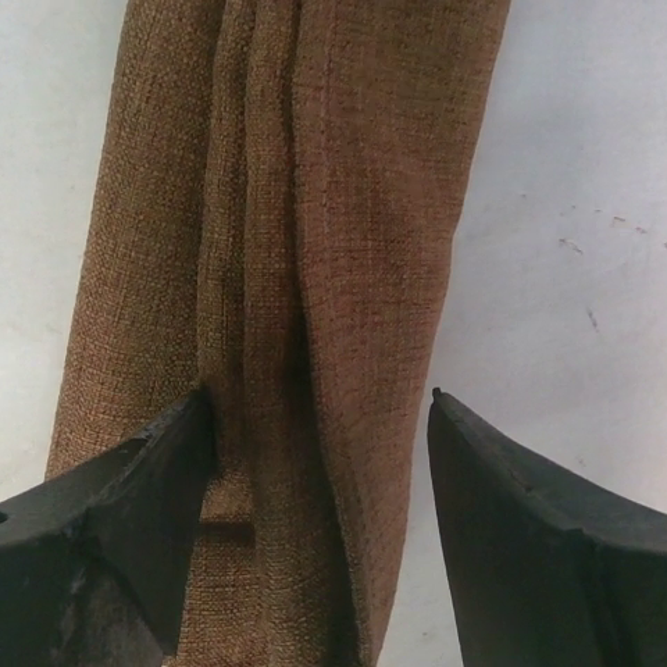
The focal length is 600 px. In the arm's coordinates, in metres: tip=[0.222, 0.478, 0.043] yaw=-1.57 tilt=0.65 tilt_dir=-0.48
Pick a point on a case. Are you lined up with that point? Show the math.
Case: at (314, 168)
Going straight down, the gripper lands at: (318, 401)
Gap right in the image ≈ -0.003 m
Gap up in the image ≈ 0.057 m
Image right, in the arm's axes = (cos(yaw), sin(yaw)) = (cos(-1.57), sin(-1.57)) = (0.001, -1.000)
Image up, in the arm's axes = (-sin(yaw), cos(yaw)) = (1.000, 0.001)
Move = gap right * image right + gap up * image up = -0.003 * (0.001, -1.000) + 0.057 * (1.000, 0.001) = (0.057, 0.003) m
Target = tip + move = (0.222, 0.478) + (0.057, 0.003) = (0.279, 0.481) m
Length of the move = sqrt(0.057^2 + 0.003^2) = 0.057 m
Lined up (within 0.02 m)? 0.057 >= 0.02, so no
